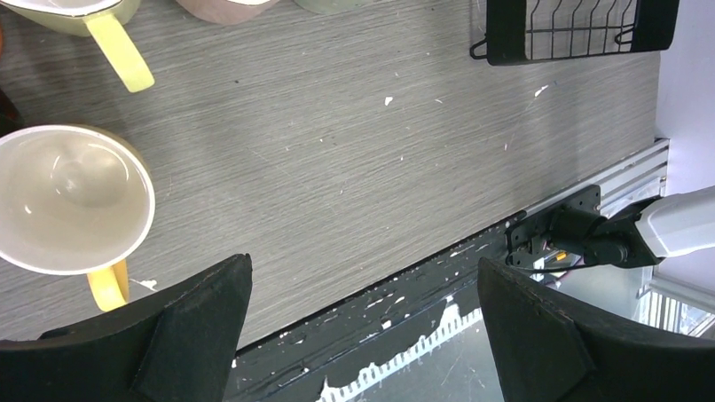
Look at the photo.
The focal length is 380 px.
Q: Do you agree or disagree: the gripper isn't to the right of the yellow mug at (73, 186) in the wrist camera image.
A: Disagree
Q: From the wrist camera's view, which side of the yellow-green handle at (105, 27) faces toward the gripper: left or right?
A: Right
